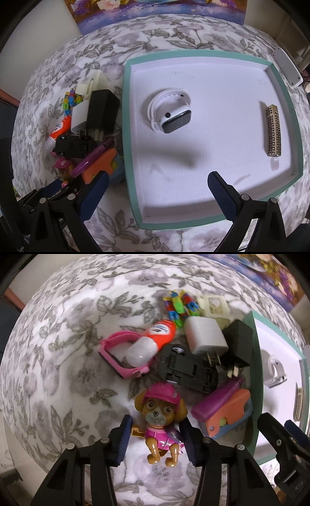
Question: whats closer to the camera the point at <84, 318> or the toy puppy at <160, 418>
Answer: The toy puppy at <160, 418> is the nearer one.

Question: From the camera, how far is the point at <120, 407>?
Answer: The camera is 10.7 cm from the point at <120, 407>.

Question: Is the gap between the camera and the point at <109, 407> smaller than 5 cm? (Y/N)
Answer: N

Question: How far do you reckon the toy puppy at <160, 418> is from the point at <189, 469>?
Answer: Just about 6.9 cm.

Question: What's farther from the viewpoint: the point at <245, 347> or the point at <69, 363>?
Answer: The point at <69, 363> is more distant.

